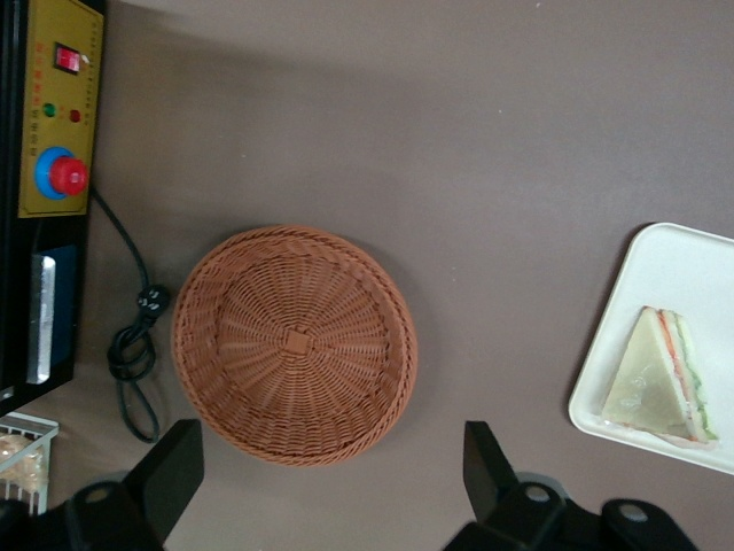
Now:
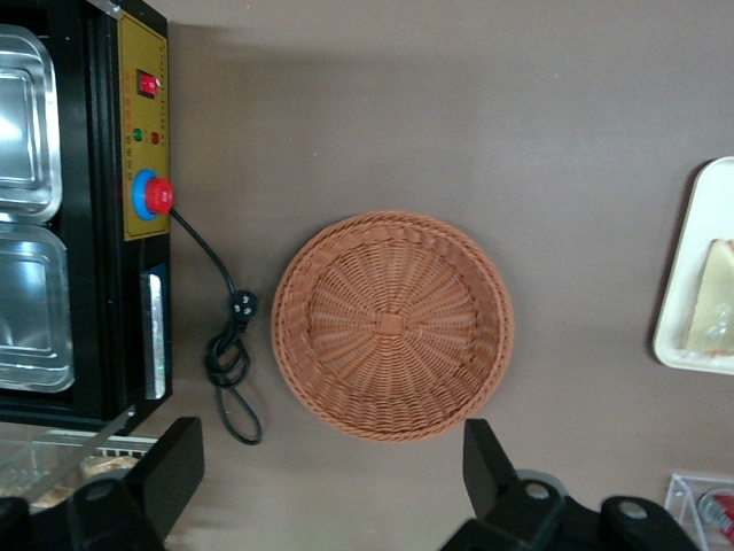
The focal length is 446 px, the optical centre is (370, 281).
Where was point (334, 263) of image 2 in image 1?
[248, 271]
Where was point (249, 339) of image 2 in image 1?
[157, 334]
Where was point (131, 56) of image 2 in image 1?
[48, 28]
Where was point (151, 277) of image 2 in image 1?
[46, 258]
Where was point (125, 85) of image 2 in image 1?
[36, 56]
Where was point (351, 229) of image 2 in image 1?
[263, 239]
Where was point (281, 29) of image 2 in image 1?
[224, 22]
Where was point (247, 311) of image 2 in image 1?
[153, 306]
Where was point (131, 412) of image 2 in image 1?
[8, 394]
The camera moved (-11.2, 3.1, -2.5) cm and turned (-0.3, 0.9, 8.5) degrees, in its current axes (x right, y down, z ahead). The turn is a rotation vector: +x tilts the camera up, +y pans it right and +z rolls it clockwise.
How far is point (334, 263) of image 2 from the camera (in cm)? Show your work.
Match in image 1: (248, 271)
Lens distortion: small
Corrected for the turn = (248, 271) rotated by (0.3, -0.9, -8.5) degrees = (240, 287)
Shift in x = 240 - 334 = -94 px
Pixels from centre = 240 - 370 = -130 px
Depth = (focal length · move right - pixels from centre · move ahead) / shift = (446 · (-11.2) - (-130) · (-2.5)) / (-94) = (-4995.2 - 325) / (-94) = -5320.2 / (-94) = 56.6 cm
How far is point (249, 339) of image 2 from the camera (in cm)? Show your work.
Match in image 1: (157, 334)
Lens distortion: small
Corrected for the turn = (157, 334) rotated by (0.3, -0.9, -8.5) degrees = (159, 364)
Shift in x = 159 - 249 = -90 px
Pixels from centre = 159 - 370 = -211 px
Depth = (focal length · move right - pixels from centre · move ahead) / shift = (446 · (-11.2) - (-211) · (-2.5)) / (-90) = (-4995.2 - 527.5) / (-90) = -5522.7 / (-90) = 61.4 cm
